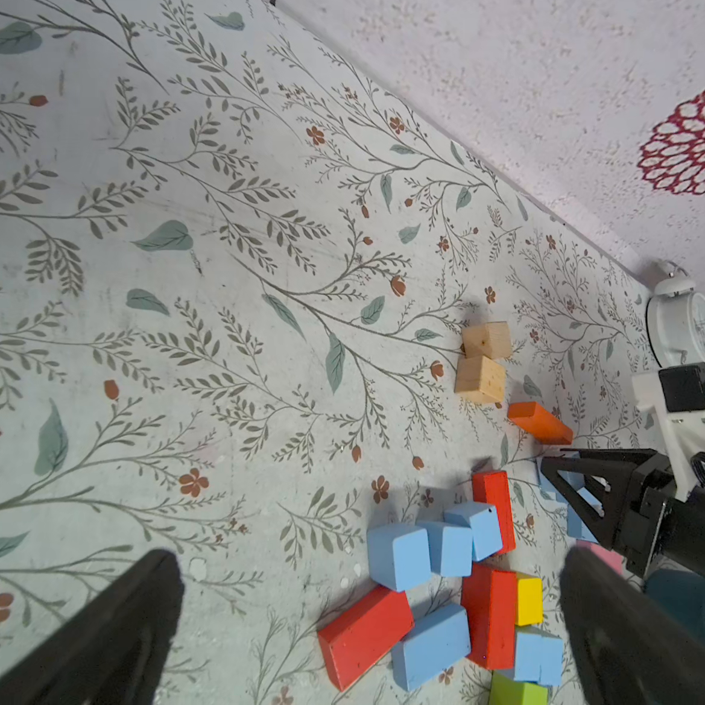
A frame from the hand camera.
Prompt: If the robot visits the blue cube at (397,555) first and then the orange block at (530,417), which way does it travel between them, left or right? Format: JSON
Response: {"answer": "right"}

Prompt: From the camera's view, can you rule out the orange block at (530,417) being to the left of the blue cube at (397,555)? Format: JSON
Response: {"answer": "yes"}

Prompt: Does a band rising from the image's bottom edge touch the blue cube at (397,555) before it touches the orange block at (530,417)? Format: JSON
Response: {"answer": "yes"}

